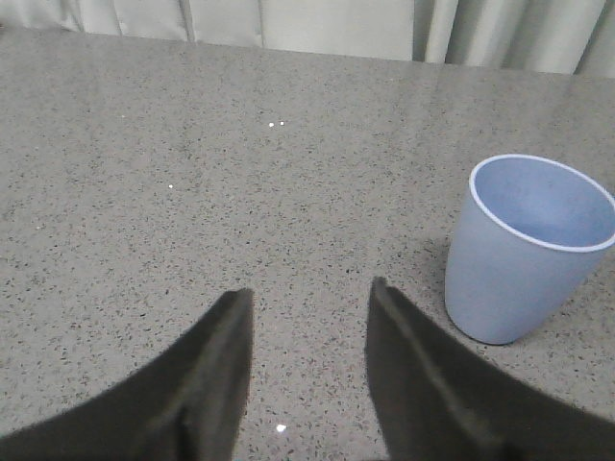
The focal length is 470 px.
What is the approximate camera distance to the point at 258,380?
10.94 inches

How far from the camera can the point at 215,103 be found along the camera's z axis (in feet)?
1.66

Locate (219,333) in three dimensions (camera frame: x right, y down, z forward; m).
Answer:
(-0.017, 0.024, 0.092)

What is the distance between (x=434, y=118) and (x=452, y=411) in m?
0.47

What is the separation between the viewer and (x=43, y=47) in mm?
573

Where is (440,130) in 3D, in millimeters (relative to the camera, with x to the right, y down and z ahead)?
(139, -83, 496)

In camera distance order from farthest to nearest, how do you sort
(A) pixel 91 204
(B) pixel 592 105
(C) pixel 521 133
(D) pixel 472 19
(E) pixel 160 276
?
(D) pixel 472 19 → (B) pixel 592 105 → (C) pixel 521 133 → (A) pixel 91 204 → (E) pixel 160 276

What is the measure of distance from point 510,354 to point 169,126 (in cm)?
35.8

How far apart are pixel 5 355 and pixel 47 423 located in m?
0.26

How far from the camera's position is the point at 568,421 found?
64mm

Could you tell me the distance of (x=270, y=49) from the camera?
0.61 meters

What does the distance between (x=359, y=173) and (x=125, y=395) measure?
372mm

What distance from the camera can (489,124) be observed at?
51.2 centimetres

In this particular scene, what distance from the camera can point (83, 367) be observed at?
27.7 centimetres

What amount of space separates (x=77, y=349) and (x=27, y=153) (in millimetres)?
219

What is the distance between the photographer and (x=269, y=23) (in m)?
0.60

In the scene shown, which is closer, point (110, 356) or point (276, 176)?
point (110, 356)

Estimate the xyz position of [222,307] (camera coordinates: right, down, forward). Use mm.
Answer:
(-19, 22, 105)

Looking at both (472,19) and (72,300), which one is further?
(472,19)

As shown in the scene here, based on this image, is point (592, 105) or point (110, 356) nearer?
point (110, 356)

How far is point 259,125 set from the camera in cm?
47.9

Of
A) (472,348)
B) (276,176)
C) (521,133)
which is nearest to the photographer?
(472,348)

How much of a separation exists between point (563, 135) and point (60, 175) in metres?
0.49
